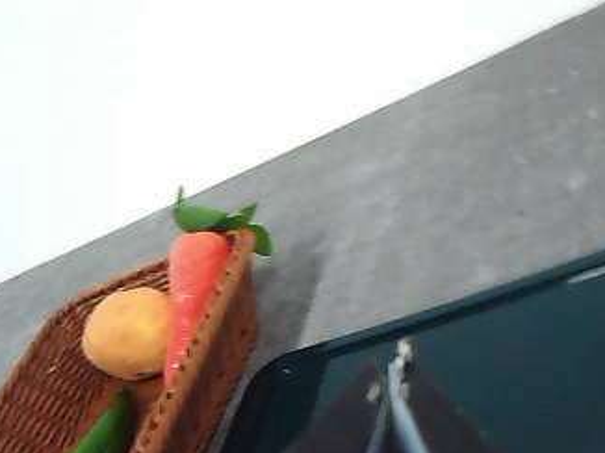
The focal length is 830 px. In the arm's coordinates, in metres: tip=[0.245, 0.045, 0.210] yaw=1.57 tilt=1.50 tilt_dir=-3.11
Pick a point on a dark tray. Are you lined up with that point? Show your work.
Dark tray: pixel (561, 388)
Spot straight below the gripper: below the picture
Offset right in the picture ~ 0.003 m
Offset up in the picture ~ 0.200 m
Picture right, in the arm's axes = (cos(yaw), sin(yaw)) = (cos(1.57), sin(1.57)) = (0.001, 1.000)
Picture up, in the arm's axes = (-sin(yaw), cos(yaw)) = (-1.000, 0.001)
Move = offset right * picture right + offset up * picture up = 0.003 * (0.001, 1.000) + 0.200 * (-1.000, 0.001) = (-0.200, 0.003) m
Target = tip + move = (0.245, 0.045) + (-0.200, 0.003) = (0.045, 0.048) m
Distance to move = sqrt((-0.200)**2 + 0.003**2) = 0.200 m
Lined up (within 0.02 m)? 0.200 >= 0.02, so no
